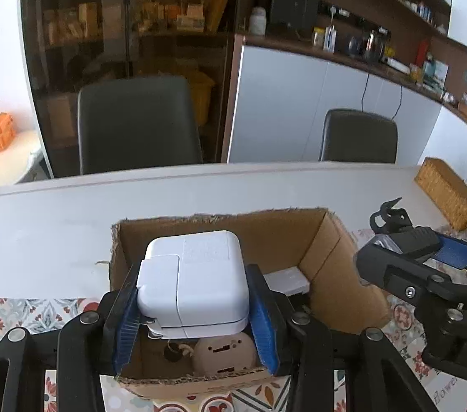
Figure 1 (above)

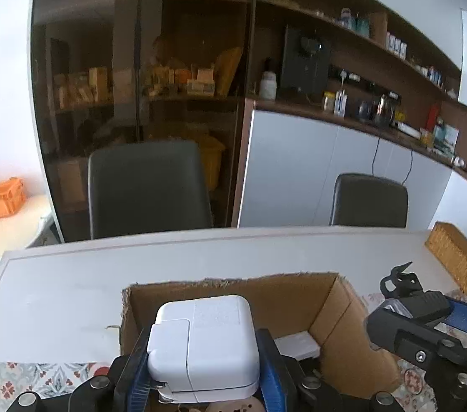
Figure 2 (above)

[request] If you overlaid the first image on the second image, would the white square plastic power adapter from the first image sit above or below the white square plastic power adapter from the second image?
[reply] Above
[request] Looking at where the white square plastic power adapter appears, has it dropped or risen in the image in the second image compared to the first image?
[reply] Dropped
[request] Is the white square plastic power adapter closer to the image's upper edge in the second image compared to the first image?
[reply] No
